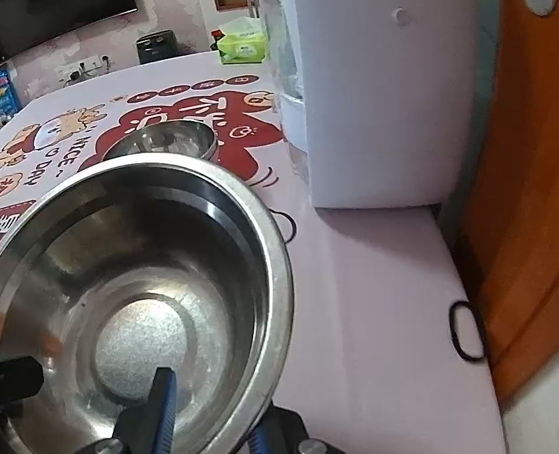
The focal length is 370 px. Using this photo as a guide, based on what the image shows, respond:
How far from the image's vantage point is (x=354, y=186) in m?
0.31

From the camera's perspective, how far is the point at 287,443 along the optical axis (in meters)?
0.08

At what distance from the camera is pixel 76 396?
0.13 meters

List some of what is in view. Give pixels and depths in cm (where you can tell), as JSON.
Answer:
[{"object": "black rubber ring", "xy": [467, 330]}, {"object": "basin", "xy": [136, 315], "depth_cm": 15.8}]

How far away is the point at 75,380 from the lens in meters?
0.14

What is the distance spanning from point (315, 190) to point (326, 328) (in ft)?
0.39

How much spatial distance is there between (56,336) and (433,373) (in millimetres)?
235

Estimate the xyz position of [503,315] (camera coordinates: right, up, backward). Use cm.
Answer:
(16.3, -5.4, -21.7)

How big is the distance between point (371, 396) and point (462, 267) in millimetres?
170

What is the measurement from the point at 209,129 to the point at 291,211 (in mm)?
118

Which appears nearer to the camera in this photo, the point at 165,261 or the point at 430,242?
the point at 165,261

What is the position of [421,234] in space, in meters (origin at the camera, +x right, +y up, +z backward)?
(0.132, -0.003, -0.319)

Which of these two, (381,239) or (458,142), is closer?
(458,142)

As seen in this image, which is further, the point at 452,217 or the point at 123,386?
the point at 452,217

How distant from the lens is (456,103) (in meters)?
0.25

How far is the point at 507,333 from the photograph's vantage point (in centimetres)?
20.8

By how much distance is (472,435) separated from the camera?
0.18m

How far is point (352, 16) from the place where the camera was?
20.7cm
